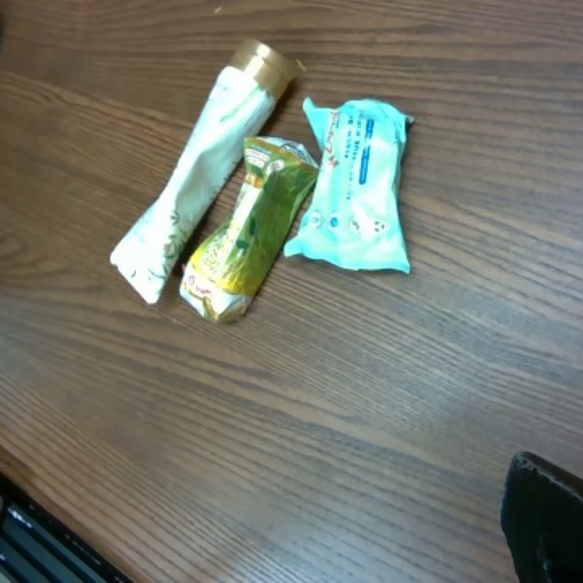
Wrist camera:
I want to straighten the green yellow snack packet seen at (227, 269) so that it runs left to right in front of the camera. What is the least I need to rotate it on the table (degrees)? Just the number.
63
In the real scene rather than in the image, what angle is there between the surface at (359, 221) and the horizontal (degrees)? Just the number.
12
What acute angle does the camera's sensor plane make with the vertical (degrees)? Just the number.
69
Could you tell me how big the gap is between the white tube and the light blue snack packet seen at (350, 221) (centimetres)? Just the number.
2.7
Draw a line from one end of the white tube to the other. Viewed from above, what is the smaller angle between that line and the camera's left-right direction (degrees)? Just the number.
55
